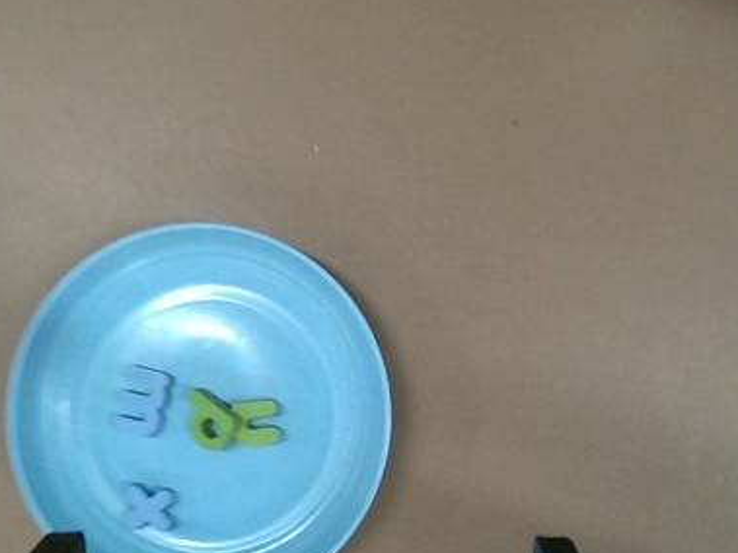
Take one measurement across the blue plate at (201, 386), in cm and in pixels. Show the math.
Actual span ≈ 20.0 cm
Edge pixels: (61, 281), (339, 548)
Span in pixels = √((339 − 61)² + (548 − 281)²) = 385 px
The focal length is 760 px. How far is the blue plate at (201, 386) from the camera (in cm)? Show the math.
Depth = focal length × actual span ÷ span in pixels = 760 × 20.0 ÷ 385 = 39.5 cm
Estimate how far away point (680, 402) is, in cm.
40.7
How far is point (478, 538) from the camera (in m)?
0.41
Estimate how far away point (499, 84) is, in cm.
41.4
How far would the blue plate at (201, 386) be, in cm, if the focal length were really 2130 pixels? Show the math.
Depth = focal length × actual span ÷ span in pixels = 2130 × 20.0 ÷ 385 = 110.6 cm
